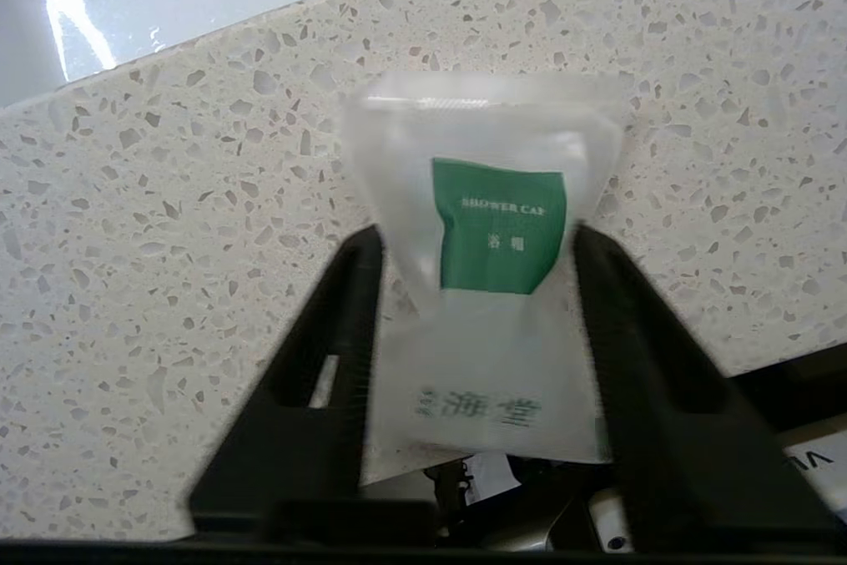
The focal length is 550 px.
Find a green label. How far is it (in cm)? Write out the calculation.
Pixel: (499, 204)
Opposite edges: (489, 291), (501, 168)
Apparent size = sqrt((501 - 489)^2 + (291 - 168)^2) = 124 px
Actual size: about 2.5 cm
Distance from the camera = focal length * actual size / apparent size = 550 * 2.5 / 124 = 11.1 cm
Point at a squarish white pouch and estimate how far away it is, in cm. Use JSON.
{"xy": [485, 150], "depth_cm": 11.4}
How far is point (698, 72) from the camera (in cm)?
13.2
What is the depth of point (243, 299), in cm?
14.5
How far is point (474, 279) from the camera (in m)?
0.11
